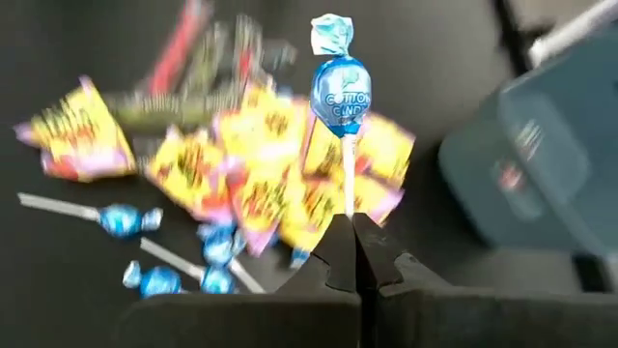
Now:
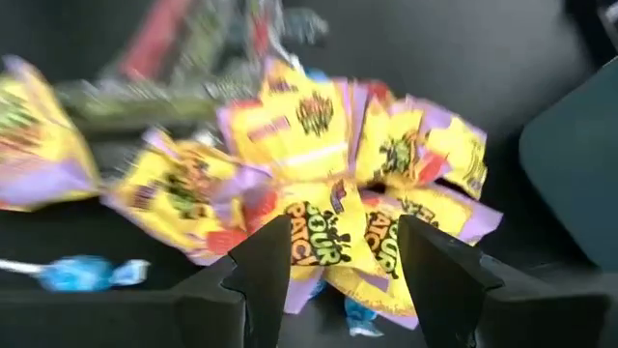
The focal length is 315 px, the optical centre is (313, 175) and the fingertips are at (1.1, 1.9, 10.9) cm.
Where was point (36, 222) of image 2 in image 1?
[89, 190]
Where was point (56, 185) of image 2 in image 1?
[106, 165]
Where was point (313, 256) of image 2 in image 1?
[264, 215]
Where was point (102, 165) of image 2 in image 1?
[135, 152]
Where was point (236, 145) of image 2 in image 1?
[223, 141]
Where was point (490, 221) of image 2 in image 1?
[397, 196]
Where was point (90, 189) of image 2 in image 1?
[126, 169]
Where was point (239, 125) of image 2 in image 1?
[226, 128]
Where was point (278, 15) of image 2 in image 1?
[258, 48]
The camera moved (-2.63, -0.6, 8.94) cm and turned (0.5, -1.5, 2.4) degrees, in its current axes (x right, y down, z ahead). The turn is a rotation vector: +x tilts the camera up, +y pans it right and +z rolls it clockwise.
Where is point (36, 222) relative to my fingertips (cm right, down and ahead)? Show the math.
Same point in image 1: (89, 190)
Lens distortion: small
Corrected for the turn = (89, 190) rotated by (-0.5, 1.5, -2.4) degrees = (102, 201)
Disparity in x = 102 - 36 = 66 px
Pixels from centre = 102 - 313 = -211 px
Depth = (focal length * move right - pixels from centre * move ahead) / disparity = (315 * (-2.63) - (-211) * 8.94) / 66 = (-828.45 - (-1886.34)) / 66 = 1057.89 / 66 = 16.0 cm
Right of the camera ~ -14.3 cm
Down from the camera ~ 2.5 cm
Offset = (right, down, depth) - fingertips = (-14.3, 2.5, 16.0) - (1.1, 1.9, 10.9) = (-15.4, 0.6, 5.1) cm
Between the fingers? no
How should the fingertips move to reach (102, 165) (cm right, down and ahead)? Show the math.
Same point in image 1: (135, 152)
Lens distortion: small
Corrected for the turn = (135, 152) rotated by (-0.5, 1.5, -2.4) degrees = (145, 162)
Disparity in x = 145 - 102 = 43 px
Pixels from centre = 145 - 313 = -168 px
Depth = (focal length * move right - pixels from centre * move ahead) / disparity = (315 * (-2.63) - (-168) * 8.94) / 43 = (-828.45 - (-1501.92)) / 43 = 673.47 / 43 = 15.7 cm
Right of the camera ~ -10.7 cm
Down from the camera ~ -0.5 cm
Offset = (right, down, depth) - fingertips = (-10.7, -0.5, 15.7) - (1.1, 1.9, 10.9) = (-11.8, -2.4, 4.8) cm
Between the fingers? no
